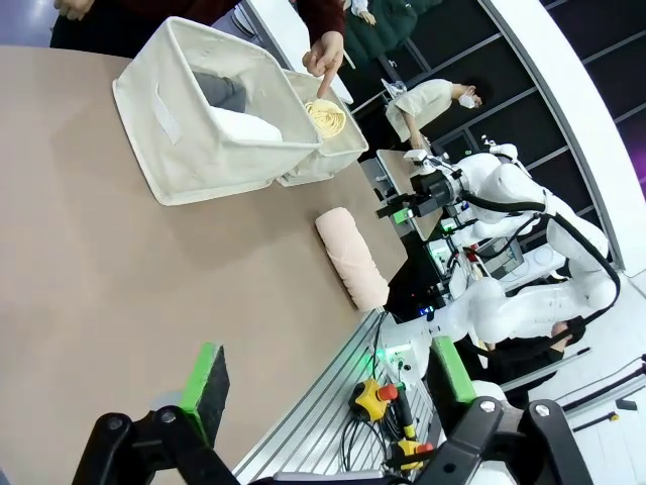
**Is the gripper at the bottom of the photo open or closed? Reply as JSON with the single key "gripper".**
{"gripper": "open"}

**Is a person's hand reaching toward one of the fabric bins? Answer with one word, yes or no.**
Yes

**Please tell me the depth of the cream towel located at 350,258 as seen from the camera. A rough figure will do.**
The depth is 71 centimetres.

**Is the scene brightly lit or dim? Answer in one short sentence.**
The scene is brightly lit.

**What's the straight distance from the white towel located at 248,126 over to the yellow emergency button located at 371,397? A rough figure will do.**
roughly 65 centimetres

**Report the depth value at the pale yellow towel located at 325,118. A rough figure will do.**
It's roughly 65 centimetres from the lens.

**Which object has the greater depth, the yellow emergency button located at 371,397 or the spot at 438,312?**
The spot at 438,312 is further away.

